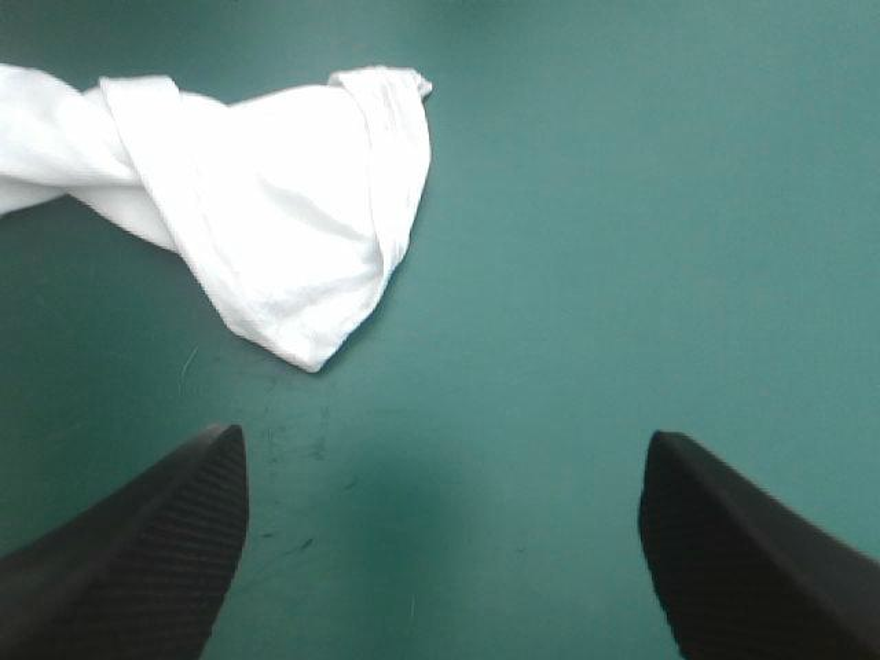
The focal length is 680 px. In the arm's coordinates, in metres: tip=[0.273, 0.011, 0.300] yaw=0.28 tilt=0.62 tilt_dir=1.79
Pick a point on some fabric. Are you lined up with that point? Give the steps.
Fabric: pixel (285, 193)
Going straight down, the gripper lands at: (417, 477)
Offset right in the image ≈ -0.073 m
Offset up in the image ≈ 0.143 m
Image right, in the arm's axes = (cos(yaw), sin(yaw)) = (cos(0.28), sin(0.28)) = (0.961, 0.276)
Image up, in the arm's axes = (-sin(yaw), cos(yaw)) = (-0.276, 0.961)
Move = offset right * image right + offset up * image up = -0.073 * (0.961, 0.276) + 0.143 * (-0.276, 0.961) = (-0.110, 0.117) m
Goal = tip + move = (0.273, 0.011) + (-0.110, 0.117) = (0.163, 0.128) m
Distance to move = sqrt((-0.110)^2 + 0.117^2) = 0.161 m
Lined up (within 0.02 m)? 0.161 >= 0.02, so no
